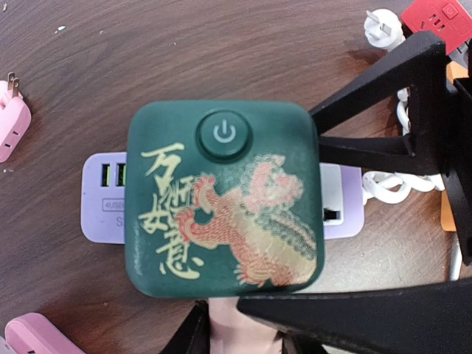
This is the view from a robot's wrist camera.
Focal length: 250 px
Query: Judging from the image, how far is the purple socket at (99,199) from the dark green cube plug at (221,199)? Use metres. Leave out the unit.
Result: 0.090
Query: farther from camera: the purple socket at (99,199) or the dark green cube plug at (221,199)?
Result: purple socket
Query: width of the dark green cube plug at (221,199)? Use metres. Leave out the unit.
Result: 0.054
